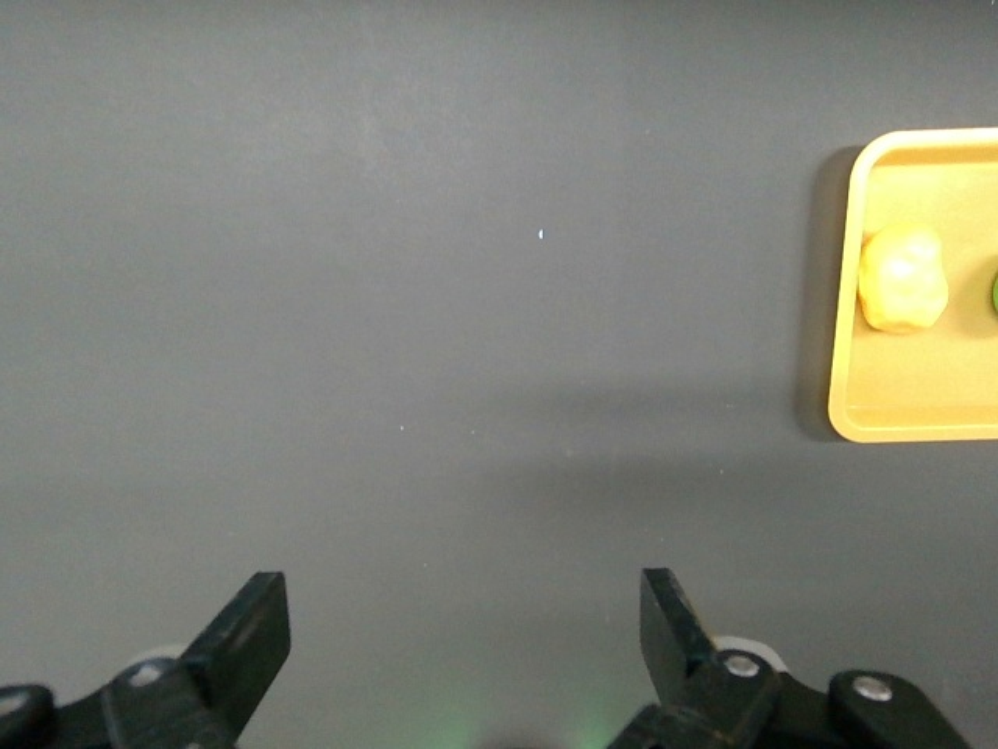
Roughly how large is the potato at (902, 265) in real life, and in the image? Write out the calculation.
Real size ≈ 8.9 cm
Endpoints: (902, 225), (902, 333)
Size in the image = 333 − 225 = 108 px
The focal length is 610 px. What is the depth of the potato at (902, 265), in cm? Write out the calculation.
Depth = focal length × real size ÷ size in the image = 610 × 8.9 ÷ 108 = 50.3 cm
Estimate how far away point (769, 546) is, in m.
0.599
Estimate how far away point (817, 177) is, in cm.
51.7
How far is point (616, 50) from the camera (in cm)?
49.5
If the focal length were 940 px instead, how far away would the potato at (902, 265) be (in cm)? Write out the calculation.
Depth = focal length × real size ÷ size in the image = 940 × 8.9 ÷ 108 = 77.5 cm
